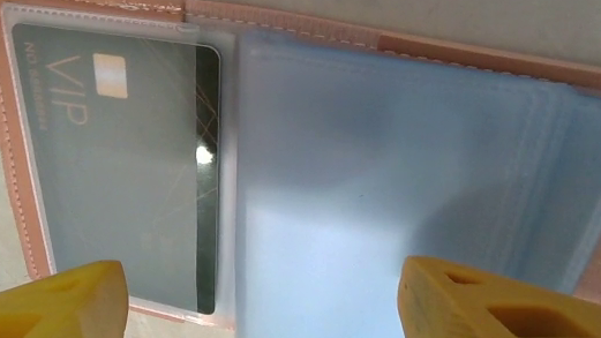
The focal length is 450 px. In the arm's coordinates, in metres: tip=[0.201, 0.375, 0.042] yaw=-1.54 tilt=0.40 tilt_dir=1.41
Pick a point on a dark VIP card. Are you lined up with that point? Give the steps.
Dark VIP card: at (127, 164)
Going straight down, the gripper lands at: (288, 236)
Offset right in the image ≈ -0.044 m
Offset up in the image ≈ 0.010 m
Image right, in the arm's axes = (cos(yaw), sin(yaw)) = (cos(-1.54), sin(-1.54)) = (0.031, -1.000)
Image up, in the arm's axes = (-sin(yaw), cos(yaw)) = (1.000, 0.031)
Move = offset right × image right + offset up × image up = -0.044 × (0.031, -1.000) + 0.010 × (1.000, 0.031) = (0.009, 0.044) m
Goal = tip + move = (0.201, 0.375) + (0.009, 0.044) = (0.210, 0.419) m
Distance to move = √(0.009² + 0.044²) = 0.045 m
Lined up (within 0.02 m)? 0.045 ≥ 0.02, so no
